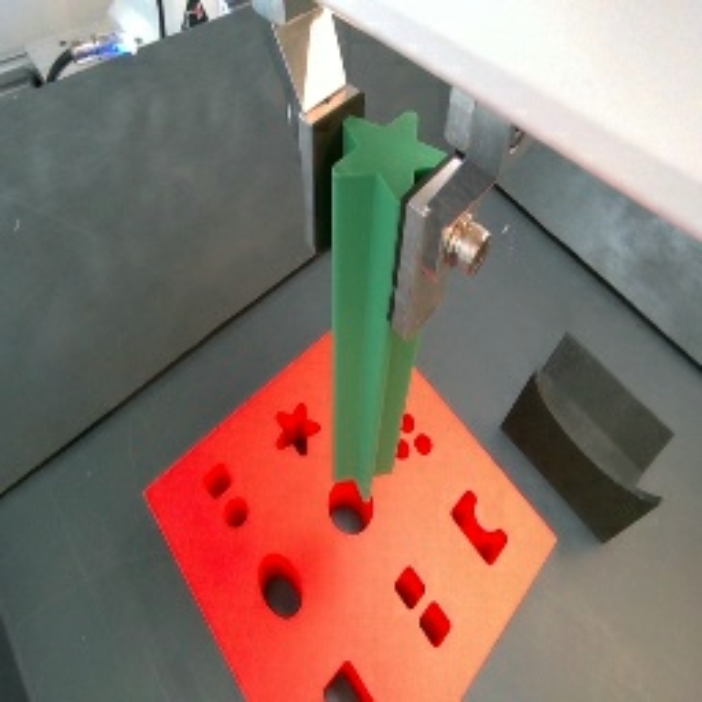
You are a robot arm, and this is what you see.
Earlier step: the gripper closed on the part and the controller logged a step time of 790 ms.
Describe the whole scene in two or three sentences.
A metal gripper holds a long green piece with a star-shaped end upright above a red board with variously shaped holes. A dark block with a curved, scooped-out side lies on the grey surface to the right. Dark grey panels stand behind the work area, with some cables and equipment at the top left.
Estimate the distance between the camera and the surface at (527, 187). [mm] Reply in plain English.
From the lens, the surface at (527, 187) is about 584 mm away.
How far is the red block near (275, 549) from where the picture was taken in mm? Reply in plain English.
Looking through the camera, the red block near (275, 549) is about 313 mm away.
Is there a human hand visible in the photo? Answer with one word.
No
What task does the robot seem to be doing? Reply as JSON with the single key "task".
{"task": "inserting a green star-shaped peg into a matching hole in a red board"}
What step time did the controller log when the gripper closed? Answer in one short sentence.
The controller logged a step time of 790 ms.
